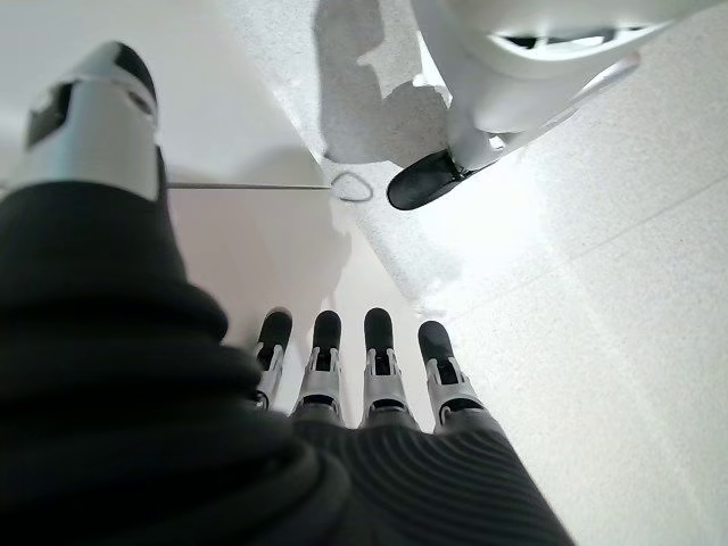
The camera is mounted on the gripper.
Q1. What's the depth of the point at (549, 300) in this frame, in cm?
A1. around 62.6 centimeters

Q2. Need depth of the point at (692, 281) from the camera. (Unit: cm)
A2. around 59.1 centimeters

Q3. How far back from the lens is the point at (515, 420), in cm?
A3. around 66.7 centimeters

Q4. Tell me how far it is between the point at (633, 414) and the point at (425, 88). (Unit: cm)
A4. around 65.6 centimeters

